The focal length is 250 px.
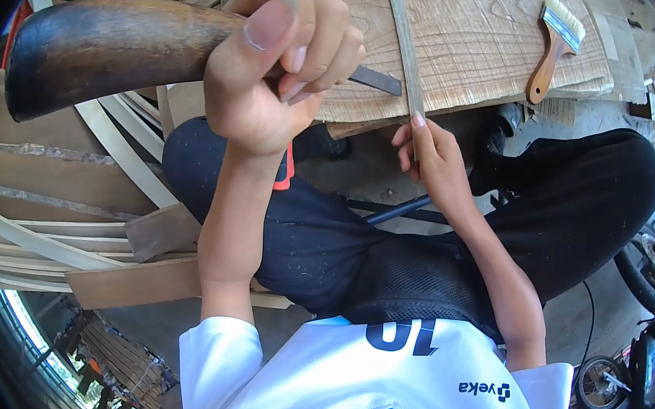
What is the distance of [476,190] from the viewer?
19.98 inches

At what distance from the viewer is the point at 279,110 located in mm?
116

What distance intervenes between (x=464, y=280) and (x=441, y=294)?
0.070m

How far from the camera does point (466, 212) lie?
0.742 feet

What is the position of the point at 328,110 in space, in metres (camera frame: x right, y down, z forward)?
(0.000, -0.113, 0.281)

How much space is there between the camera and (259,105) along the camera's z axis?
0.099 m

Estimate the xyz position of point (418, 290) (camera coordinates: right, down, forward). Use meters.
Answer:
(0.108, 0.103, 0.269)

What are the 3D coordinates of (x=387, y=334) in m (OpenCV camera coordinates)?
(0.060, 0.134, 0.224)

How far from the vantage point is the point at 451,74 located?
0.234 m

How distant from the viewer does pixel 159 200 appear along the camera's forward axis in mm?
625

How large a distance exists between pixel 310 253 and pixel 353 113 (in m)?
0.185

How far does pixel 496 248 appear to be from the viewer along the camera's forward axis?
22.2cm

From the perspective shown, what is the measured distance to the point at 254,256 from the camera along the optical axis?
28.2 centimetres

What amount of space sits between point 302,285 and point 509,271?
0.274 metres

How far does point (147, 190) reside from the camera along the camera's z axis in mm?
583
